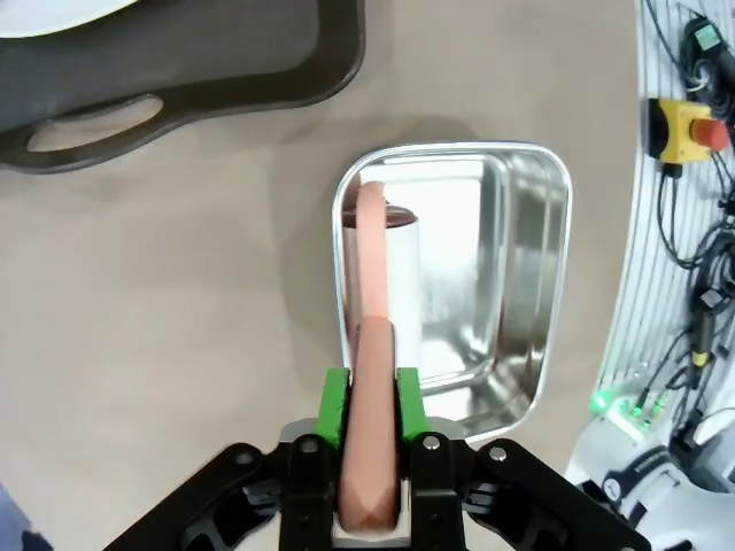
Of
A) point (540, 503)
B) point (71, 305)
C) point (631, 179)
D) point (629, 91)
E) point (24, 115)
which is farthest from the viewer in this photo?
point (631, 179)

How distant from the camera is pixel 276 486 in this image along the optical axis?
9.7 cm

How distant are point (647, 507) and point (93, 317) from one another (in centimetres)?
68.8

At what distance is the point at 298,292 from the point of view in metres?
0.250

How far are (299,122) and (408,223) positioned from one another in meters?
0.082

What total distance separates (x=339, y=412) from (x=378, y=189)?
10.1cm

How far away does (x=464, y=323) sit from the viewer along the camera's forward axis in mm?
285

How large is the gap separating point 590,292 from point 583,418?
151mm

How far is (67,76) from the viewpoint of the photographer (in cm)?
16.8

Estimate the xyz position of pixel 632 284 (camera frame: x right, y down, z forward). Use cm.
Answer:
(37.9, 0.3, 51.0)

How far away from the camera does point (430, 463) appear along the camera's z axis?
0.313 ft

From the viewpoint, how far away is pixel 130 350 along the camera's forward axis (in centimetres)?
24.0

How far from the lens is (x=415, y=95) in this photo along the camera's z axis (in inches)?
8.62

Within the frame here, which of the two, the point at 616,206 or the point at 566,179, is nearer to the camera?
the point at 566,179

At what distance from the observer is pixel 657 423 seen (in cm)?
53.9

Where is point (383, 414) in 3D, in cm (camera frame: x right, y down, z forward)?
(0.5, 4.0, 12.2)

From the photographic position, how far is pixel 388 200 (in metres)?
0.239

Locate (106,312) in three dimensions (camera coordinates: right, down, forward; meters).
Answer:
(-0.163, 0.019, 0.226)

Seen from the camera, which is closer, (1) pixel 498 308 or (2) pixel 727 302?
(1) pixel 498 308

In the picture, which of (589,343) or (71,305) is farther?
(589,343)

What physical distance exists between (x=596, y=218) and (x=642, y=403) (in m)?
0.465

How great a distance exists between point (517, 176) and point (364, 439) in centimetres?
18.4

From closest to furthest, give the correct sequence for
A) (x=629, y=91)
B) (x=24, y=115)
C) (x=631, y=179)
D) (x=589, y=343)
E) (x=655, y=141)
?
(x=24, y=115) < (x=629, y=91) < (x=631, y=179) < (x=589, y=343) < (x=655, y=141)
